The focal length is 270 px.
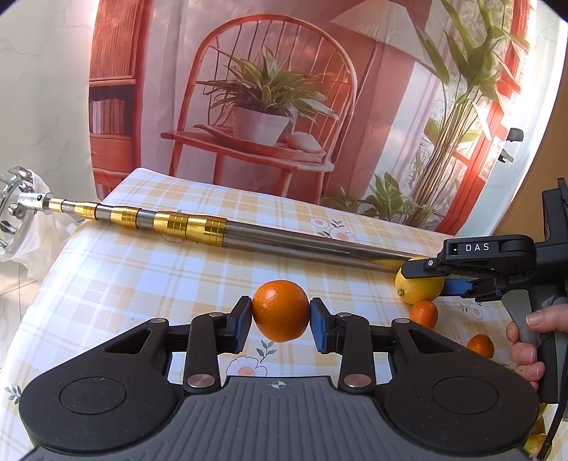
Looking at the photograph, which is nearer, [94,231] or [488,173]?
[94,231]

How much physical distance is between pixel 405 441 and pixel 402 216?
79.4cm

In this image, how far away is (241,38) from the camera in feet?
1.552

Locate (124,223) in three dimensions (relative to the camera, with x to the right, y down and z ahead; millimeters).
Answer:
(-172, -18, 260)

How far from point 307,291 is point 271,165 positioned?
0.485m

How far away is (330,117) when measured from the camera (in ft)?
1.950

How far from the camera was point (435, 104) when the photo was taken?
1.760 ft

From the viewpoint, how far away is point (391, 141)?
619 millimetres

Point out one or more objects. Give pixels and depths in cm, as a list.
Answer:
- round orange fruit (280,310): 13.6 cm
- checked counter (142,284): 21.9 cm

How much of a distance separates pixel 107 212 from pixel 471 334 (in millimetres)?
462

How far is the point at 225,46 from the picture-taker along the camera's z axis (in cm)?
48.5

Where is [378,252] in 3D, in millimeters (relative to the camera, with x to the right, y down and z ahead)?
(117, 15, 298)

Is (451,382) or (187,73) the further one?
(187,73)

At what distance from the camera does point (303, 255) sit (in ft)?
0.951

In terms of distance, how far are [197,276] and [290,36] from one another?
0.551 meters

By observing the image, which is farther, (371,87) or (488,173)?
(488,173)

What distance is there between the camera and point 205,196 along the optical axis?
0.361 m

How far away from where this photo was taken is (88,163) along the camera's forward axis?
69.3 centimetres
